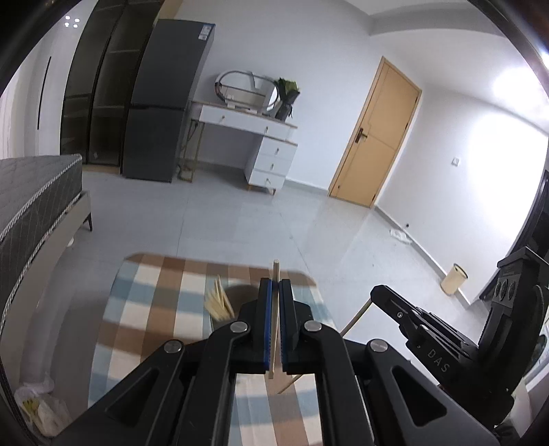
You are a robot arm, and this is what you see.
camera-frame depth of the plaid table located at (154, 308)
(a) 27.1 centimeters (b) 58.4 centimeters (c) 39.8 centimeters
(c)
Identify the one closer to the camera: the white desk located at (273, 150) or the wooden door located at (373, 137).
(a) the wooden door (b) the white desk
(b)
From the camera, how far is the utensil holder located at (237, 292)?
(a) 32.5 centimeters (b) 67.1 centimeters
(a)
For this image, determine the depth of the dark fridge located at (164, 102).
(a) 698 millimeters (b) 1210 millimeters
(b)
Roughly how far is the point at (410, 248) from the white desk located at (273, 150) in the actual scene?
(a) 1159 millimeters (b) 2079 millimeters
(b)
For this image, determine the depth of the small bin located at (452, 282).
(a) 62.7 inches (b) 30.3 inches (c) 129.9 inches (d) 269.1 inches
(a)
